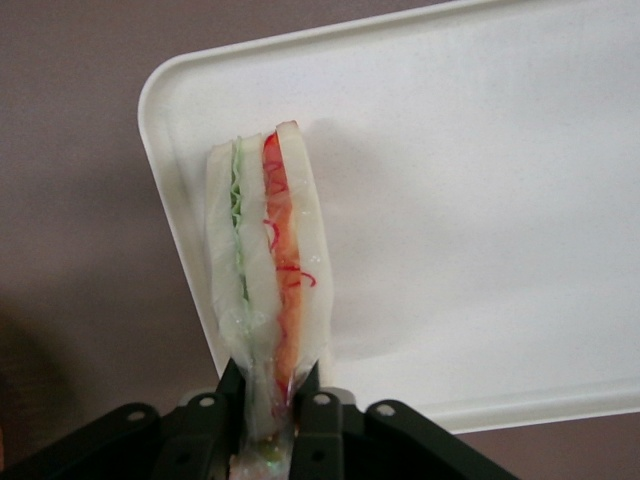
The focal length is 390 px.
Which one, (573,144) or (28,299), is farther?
(28,299)

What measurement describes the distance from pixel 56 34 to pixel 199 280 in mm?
151

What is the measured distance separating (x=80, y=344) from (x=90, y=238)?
8.1cm

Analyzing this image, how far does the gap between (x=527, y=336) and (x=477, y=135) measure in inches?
5.47

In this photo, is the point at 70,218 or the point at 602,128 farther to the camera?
the point at 70,218

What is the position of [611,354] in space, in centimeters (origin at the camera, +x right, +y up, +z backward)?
(19.6, -7.4, -26.1)

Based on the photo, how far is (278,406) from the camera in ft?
0.420

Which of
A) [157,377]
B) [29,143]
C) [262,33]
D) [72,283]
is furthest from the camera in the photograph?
[157,377]

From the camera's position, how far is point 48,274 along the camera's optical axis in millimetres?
249

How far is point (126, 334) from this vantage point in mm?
264

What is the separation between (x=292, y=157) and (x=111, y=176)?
0.128 metres

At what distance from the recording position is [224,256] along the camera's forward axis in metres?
0.144

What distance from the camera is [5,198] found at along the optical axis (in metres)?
0.232

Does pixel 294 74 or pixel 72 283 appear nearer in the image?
pixel 294 74

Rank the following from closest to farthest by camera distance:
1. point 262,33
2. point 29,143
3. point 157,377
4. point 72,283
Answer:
1. point 262,33
2. point 29,143
3. point 72,283
4. point 157,377

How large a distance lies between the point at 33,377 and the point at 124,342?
7.7cm

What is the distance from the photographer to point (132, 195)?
0.756ft

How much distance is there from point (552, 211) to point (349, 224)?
0.120m

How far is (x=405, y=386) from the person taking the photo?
27.2 centimetres

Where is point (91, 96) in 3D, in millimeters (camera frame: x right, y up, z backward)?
(-127, 82, -212)

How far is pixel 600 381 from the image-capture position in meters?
0.269

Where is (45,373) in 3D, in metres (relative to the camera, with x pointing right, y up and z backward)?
(-0.198, -0.092, -0.275)

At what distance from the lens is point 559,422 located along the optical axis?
28.3 cm
